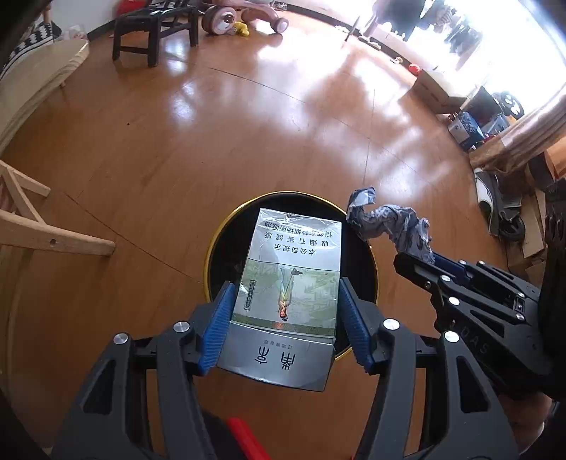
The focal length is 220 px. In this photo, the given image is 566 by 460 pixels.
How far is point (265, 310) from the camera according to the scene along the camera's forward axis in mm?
107

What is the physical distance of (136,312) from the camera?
0.388 m

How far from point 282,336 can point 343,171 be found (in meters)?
0.709

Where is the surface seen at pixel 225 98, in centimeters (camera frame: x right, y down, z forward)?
(-22.1, -50.0, 69.9)

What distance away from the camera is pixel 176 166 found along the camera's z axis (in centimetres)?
54.5

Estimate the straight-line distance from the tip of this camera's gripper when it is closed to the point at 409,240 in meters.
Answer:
0.104

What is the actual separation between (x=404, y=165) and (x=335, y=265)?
997 mm

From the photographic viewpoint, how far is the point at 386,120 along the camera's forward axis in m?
1.002

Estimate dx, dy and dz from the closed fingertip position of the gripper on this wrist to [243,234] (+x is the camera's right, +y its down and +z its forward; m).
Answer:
(-0.056, -0.029, 0.169)

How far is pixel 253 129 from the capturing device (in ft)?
2.213

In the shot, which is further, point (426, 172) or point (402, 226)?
point (426, 172)

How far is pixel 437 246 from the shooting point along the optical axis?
0.767 m

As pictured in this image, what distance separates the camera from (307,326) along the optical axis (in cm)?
10.2

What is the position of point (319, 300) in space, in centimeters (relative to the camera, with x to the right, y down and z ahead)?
(1.9, 3.7, 11.0)

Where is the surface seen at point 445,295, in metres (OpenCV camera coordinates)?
(0.099, 0.040, 0.102)

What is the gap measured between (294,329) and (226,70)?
3.524 feet

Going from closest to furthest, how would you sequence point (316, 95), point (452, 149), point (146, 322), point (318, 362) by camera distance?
1. point (318, 362)
2. point (146, 322)
3. point (316, 95)
4. point (452, 149)

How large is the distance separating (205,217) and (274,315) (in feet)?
1.525

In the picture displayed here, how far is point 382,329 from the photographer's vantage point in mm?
71

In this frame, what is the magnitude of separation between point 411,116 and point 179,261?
1.605 meters

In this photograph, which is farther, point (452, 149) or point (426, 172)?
point (452, 149)

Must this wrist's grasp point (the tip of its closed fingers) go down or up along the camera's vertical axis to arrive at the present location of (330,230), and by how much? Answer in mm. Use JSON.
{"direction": "up", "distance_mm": 35}

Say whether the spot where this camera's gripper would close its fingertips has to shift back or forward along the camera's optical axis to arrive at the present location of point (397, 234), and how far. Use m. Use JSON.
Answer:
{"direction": "forward", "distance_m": 0.022}

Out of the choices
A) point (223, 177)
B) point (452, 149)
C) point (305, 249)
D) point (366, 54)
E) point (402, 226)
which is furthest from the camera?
point (366, 54)

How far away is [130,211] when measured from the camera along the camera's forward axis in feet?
1.517

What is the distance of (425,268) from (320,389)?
0.109 metres

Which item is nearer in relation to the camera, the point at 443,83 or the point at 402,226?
the point at 402,226
